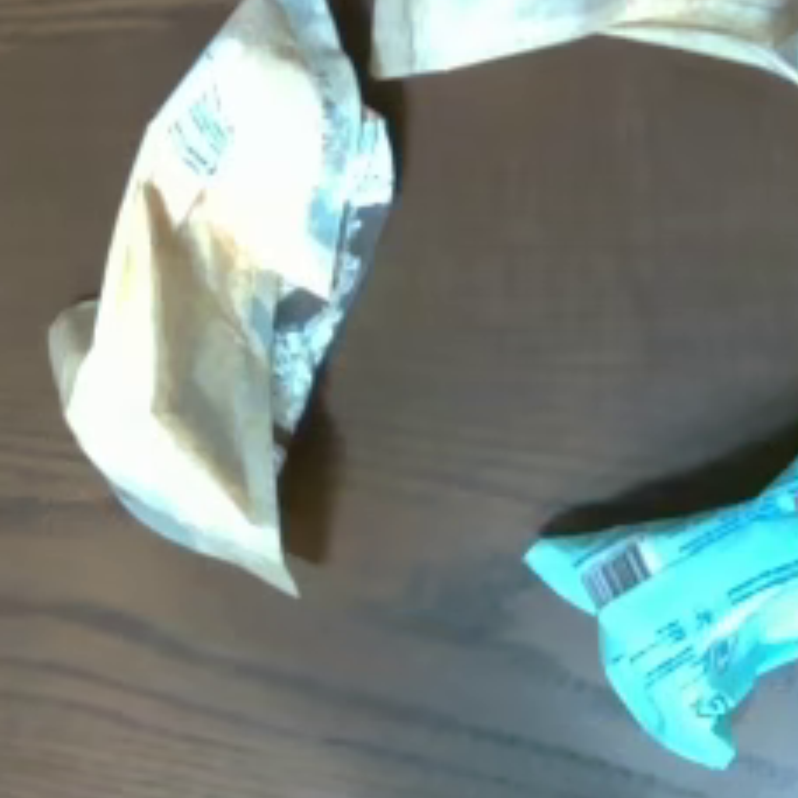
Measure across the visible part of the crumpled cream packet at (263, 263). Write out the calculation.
Real span ~ 8.7 cm
Edges: (115, 227), (353, 285)
Span in pixels = sqrt((353 - 115)**2 + (285 - 227)**2) = 245 px
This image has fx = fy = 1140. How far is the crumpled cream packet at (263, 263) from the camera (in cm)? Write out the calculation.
Depth = focal length * real span / span in pixels = 1140 * 8.7 / 245 = 40.5 cm
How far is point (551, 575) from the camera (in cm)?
35.4
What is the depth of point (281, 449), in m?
0.399
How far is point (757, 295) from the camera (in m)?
0.348
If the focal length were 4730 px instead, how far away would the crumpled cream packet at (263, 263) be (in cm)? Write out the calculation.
Depth = focal length * real span / span in pixels = 4730 * 8.7 / 245 = 168.0 cm
